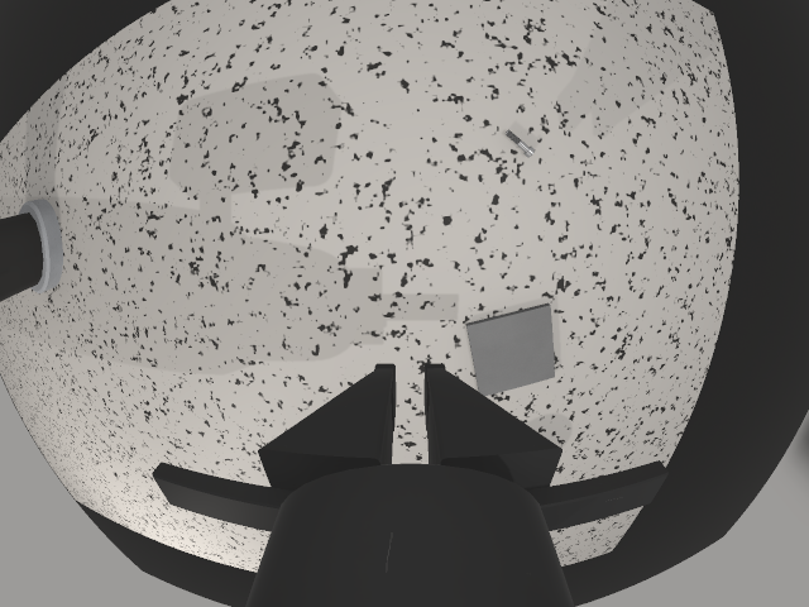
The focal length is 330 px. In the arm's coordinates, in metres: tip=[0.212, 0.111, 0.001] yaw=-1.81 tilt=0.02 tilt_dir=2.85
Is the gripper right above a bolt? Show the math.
Bolt: pixel (521, 143)
Going straight down, the gripper lands at: (410, 313)
Gap right in the image ≈ 0.061 m
Gap up in the image ≈ 0.097 m
Image right, in the arm's axes = (cos(yaw), sin(yaw)) = (cos(-1.81), sin(-1.81)) = (-0.237, -0.972)
Image up, in the arm's axes = (-sin(yaw), cos(yaw)) = (0.972, -0.237)
Move = gap right * image right + gap up * image up = 0.061 * (-0.237, -0.972) + 0.097 * (0.972, -0.237) = (0.080, -0.082) m
Target = tip + move = (0.212, 0.111) + (0.080, -0.082) = (0.292, 0.029) m
Length of the move = sqrt(0.080^2 + (-0.082)^2) = 0.115 m
Lined up (within 0.02 m)? 0.115 >= 0.02, so no
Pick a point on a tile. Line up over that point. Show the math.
Tile: pixel (512, 349)
Going straight down, the gripper lands at: (410, 313)
Gap right in the image ≈ 0.063 m
Gap up in the image ≈ -0.023 m
Image right, in the arm's axes = (cos(yaw), sin(yaw)) = (cos(-1.81), sin(-1.81)) = (-0.237, -0.972)
Image up, in the arm's axes = (-sin(yaw), cos(yaw)) = (0.972, -0.237)
Move = gap right * image right + gap up * image up = 0.063 * (-0.237, -0.972) + (-0.023) * (0.972, -0.237) = (-0.037, -0.056) m
Target = tip + move = (0.212, 0.111) + (-0.037, -0.056) = (0.175, 0.055) m
Length of the move = sqrt((-0.037)^2 + (-0.056)^2) = 0.067 m
Lined up before moving (within 0.02 m)? 0.067 >= 0.02, so no
